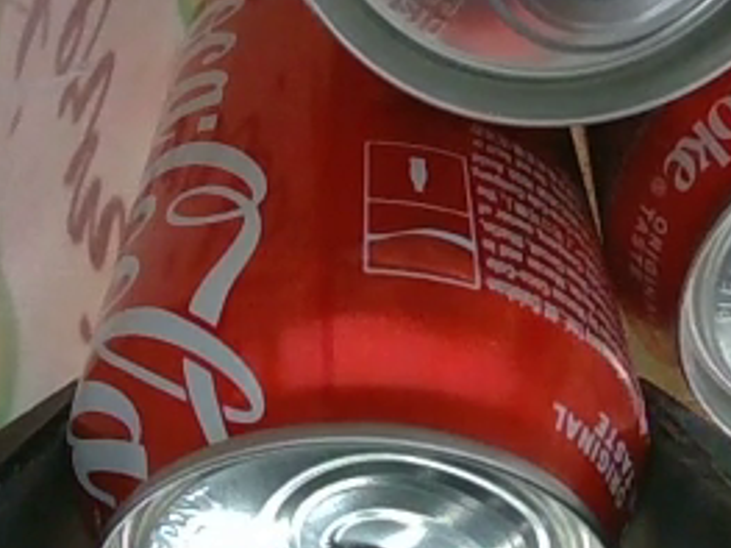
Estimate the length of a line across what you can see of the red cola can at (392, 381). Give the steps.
Real size ≈ 5.9 cm
Opposite edges: (109, 295), (643, 457)
Size in the image = √((643 - 109)² + (457 - 295)²) = 558 px
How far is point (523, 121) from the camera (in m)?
0.109
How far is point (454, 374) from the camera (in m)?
0.101
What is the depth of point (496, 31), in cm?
10.6
